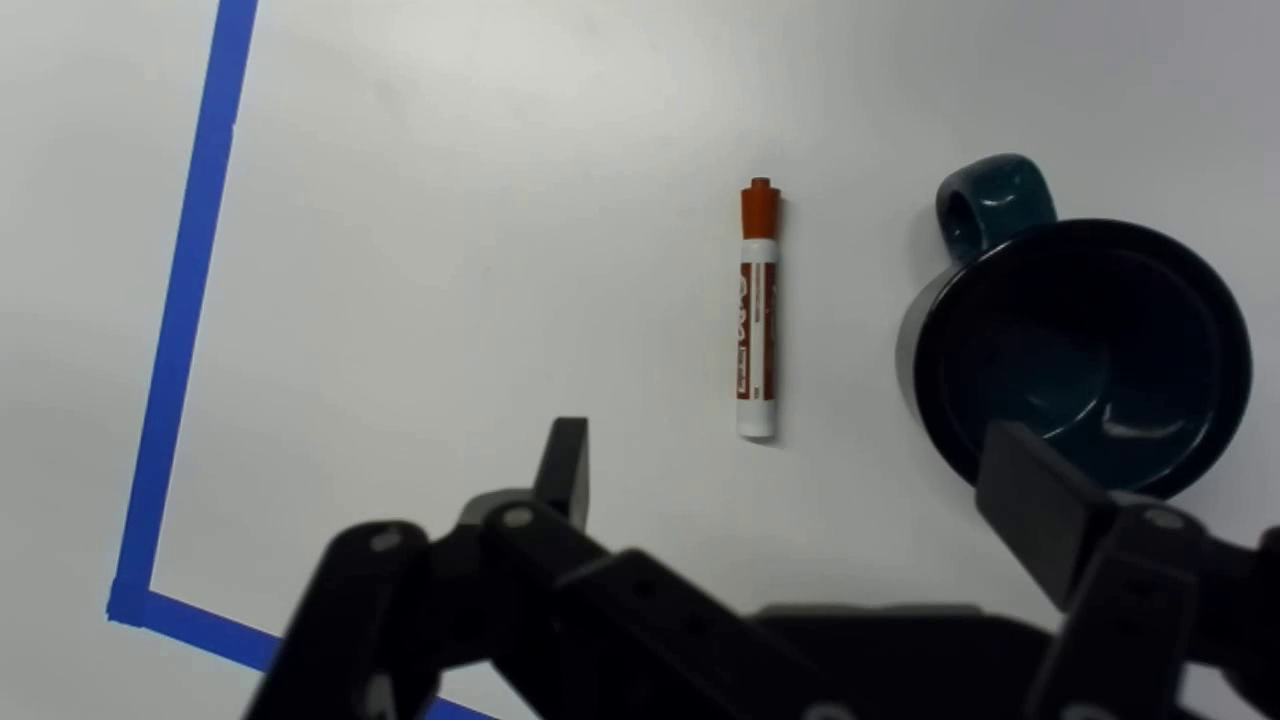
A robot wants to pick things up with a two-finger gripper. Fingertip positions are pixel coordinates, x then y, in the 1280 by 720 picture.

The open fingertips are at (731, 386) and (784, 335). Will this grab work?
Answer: No

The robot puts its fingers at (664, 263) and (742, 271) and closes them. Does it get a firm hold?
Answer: No

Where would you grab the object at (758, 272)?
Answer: [[718, 307], [797, 308]]

